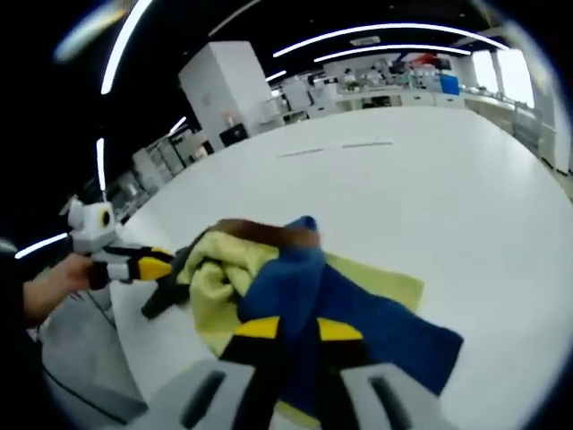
(1) How much distance separates the camera from the garment at 304,287?
Solution: about 0.121 meters
(2) depth from camera for pixel 400,277
Solution: about 0.125 meters
(3) Find the depth of the bench at 448,197.
Solution: about 0.171 meters
(4) How far from the camera would you say the white square column at 233,90 is?
Solution: about 2.168 meters
(5) Estimate how far the garment at 304,287 lies from the bench at 448,197 in the physical scene.
Solution: about 0.202 meters
(6) Check: pixel 227,217 nearer than 0.15 meters to camera? Yes or no?
Solution: no
(7) From where this photo was taken, how far away is pixel 238,266?
Solution: about 0.151 meters
(8) Please determine whether pixel 314,324 is closer to the camera than pixel 209,148. Yes or no?
Solution: yes
